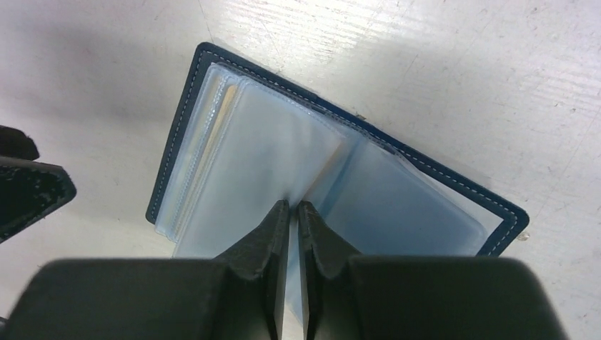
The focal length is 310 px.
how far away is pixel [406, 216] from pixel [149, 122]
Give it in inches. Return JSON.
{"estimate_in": 5.4}

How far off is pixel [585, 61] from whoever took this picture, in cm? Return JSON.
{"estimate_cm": 11.9}

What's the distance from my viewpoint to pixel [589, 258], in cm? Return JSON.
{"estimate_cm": 14.2}

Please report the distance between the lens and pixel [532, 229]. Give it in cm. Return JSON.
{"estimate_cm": 14.2}

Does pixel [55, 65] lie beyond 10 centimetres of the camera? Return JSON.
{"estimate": true}

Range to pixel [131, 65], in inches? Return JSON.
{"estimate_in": 6.0}

